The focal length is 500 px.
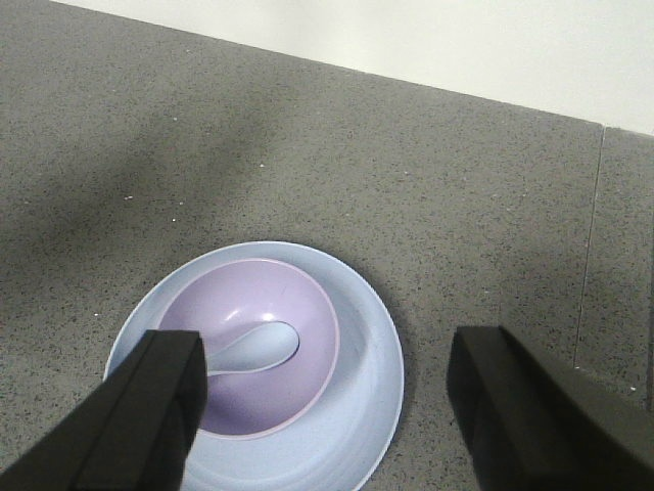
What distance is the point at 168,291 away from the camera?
425mm

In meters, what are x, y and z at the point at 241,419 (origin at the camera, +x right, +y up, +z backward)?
(-0.061, -0.134, -0.360)

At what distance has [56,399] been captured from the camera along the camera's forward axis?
0.401 m

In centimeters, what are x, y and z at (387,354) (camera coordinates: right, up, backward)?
(4.6, -9.6, -39.2)

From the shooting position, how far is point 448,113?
22.94 inches

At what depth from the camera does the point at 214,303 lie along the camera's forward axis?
407 mm

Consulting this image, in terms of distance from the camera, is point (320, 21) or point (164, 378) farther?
point (320, 21)

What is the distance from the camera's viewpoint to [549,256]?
46.7 centimetres

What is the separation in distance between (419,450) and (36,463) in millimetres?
344

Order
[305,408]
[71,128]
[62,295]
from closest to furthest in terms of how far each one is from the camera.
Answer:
[305,408], [62,295], [71,128]

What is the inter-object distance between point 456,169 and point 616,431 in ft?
1.566

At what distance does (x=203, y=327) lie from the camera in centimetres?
40.5

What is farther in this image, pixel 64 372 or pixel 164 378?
pixel 64 372

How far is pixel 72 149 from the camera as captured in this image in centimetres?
56.4

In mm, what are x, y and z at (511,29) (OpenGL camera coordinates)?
(187, 205, -523)

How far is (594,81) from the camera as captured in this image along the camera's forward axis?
0.533 m

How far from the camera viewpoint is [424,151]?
548 millimetres

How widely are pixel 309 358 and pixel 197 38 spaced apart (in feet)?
1.590

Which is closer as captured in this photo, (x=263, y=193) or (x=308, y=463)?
(x=308, y=463)

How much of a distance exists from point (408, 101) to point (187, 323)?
1.191ft

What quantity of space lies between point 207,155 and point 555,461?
517mm

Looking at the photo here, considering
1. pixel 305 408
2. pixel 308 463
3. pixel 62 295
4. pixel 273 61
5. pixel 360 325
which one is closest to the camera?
pixel 305 408

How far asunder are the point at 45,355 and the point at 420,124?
43.1 cm
